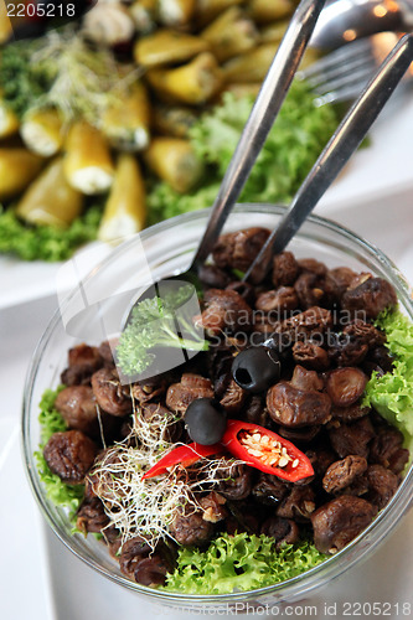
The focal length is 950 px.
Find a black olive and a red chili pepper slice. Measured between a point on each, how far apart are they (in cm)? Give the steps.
Black olive: pixel (205, 422), depth ~ 43.9 cm
Red chili pepper slice: pixel (266, 450), depth ~ 44.2 cm
Offset across the image ~ 3.1 cm
Depth offset = 44.2 - 43.9 = 0.3 cm
Distance = sqrt(offset across the image**2 + depth offset**2) = sqrt(3.1**2 + 0.3**2) = 3.1 cm
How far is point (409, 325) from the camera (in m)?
0.47
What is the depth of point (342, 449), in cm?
44.8
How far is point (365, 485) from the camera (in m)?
0.44
